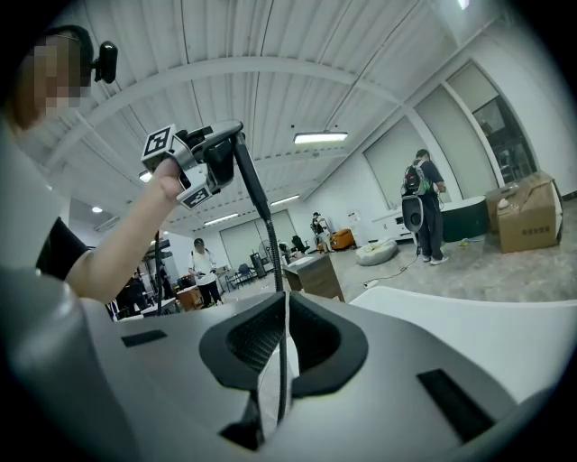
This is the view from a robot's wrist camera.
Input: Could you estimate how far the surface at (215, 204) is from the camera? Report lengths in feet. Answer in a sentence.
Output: The distance between the lens and the surface at (215, 204) is 12.9 feet.
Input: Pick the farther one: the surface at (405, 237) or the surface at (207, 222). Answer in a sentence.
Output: Between the surface at (207, 222) and the surface at (405, 237), the one that lies farther from the camera is the surface at (207, 222).
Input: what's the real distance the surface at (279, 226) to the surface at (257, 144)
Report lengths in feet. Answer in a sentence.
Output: The vector from the surface at (279, 226) to the surface at (257, 144) has a length of 11.0 feet.
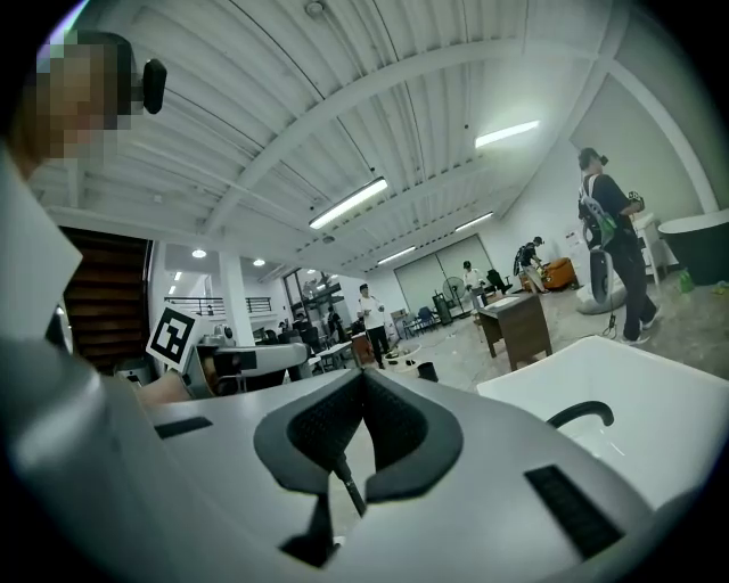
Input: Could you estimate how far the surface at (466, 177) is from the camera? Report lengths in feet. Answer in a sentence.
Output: The distance between the lens and the surface at (466, 177) is 7.8 feet.
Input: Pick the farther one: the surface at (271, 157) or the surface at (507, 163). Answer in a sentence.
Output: Between the surface at (507, 163) and the surface at (271, 157), the one that lies farther from the camera is the surface at (507, 163).
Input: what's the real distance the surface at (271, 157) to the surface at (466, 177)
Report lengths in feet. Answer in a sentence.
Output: The vector from the surface at (271, 157) to the surface at (466, 177) has a length of 9.4 feet.
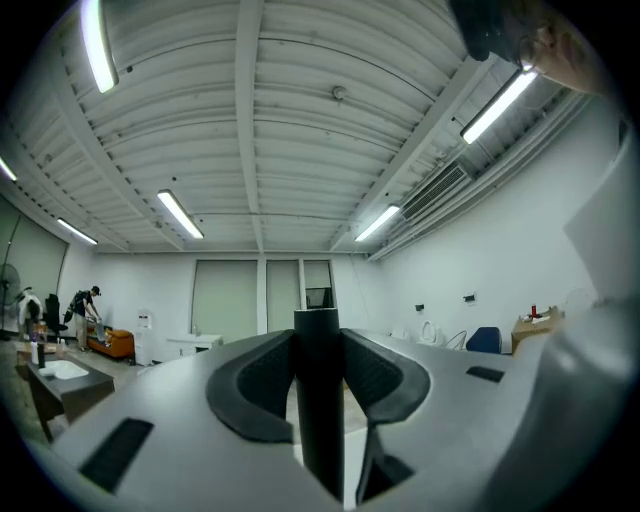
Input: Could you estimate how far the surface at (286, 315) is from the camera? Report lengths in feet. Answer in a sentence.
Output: The distance between the lens and the surface at (286, 315) is 11.1 feet.
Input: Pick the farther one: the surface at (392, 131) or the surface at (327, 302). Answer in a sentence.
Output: Between the surface at (327, 302) and the surface at (392, 131), the one that lies farther from the camera is the surface at (327, 302).
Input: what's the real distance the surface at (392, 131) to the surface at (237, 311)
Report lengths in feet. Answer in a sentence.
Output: The vector from the surface at (392, 131) to the surface at (237, 311) has a length of 13.5 feet.
